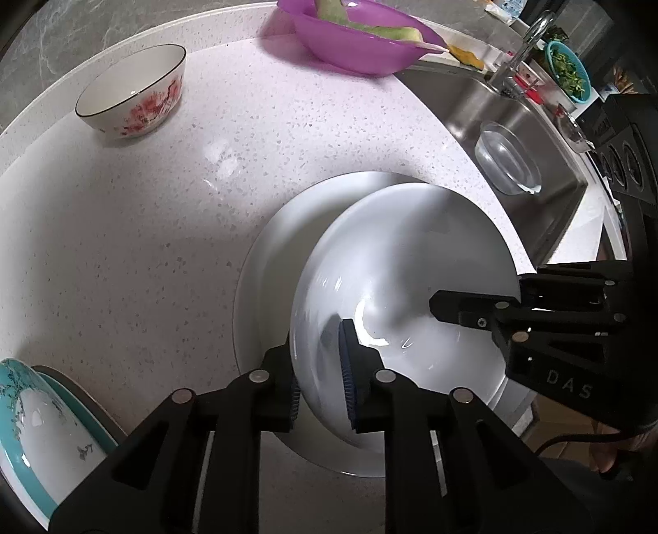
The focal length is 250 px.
- Compute the depth of the white bowl at (411, 263) in camera coordinates.
- 0.170 m.
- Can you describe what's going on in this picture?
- Black gripper jaws are positioned at a plain white bowl that sits on a white plate on a speckled counter. Around it are a small bowl with red flowers, a purple container holding pale green vegetables, and some teal-rimmed dishes. A metal sink with a clear container in it is at the upper right.
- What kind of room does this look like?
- It looks like a kitchen, with a sink and a pale speckled countertop.
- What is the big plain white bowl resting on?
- It is resting on a large white plate.
